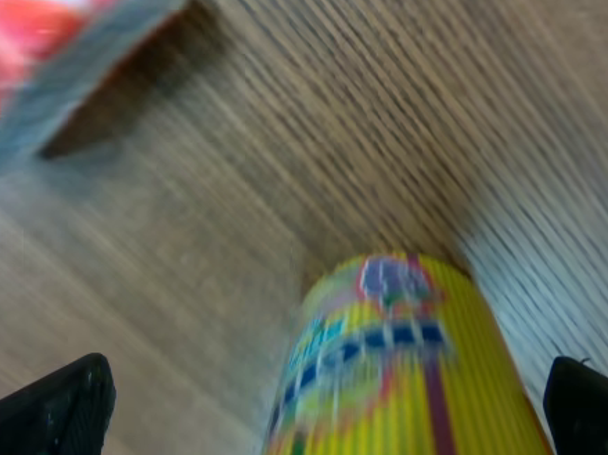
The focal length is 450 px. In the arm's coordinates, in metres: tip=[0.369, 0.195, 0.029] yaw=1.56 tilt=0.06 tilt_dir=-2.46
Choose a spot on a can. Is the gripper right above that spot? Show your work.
Can: pixel (399, 393)
Going straight down, the gripper lands at: (329, 359)
Error right in the picture ≈ 0.013 m
Error up in the picture ≈ 0.009 m, after correcting for the viewing angle (in raw pixels, the point is below the landing spot)
Picture right, in the arm's axes = (cos(yaw), sin(yaw)) = (cos(1.56), sin(1.56)) = (0.011, 1.000)
Picture up, in the arm's axes = (-sin(yaw), cos(yaw)) = (-1.000, 0.011)
Move = error right · picture right + error up · picture up = 0.013 · (0.011, 1.000) + 0.009 · (-1.000, 0.011) = (-0.009, 0.013) m
Goal = tip + move = (0.369, 0.195) + (-0.009, 0.013) = (0.360, 0.208) m
Length of the move = √((-0.009)² + 0.013²) = 0.016 m
Lined up (within 0.02 m)? 0.016 < 0.02, so yes
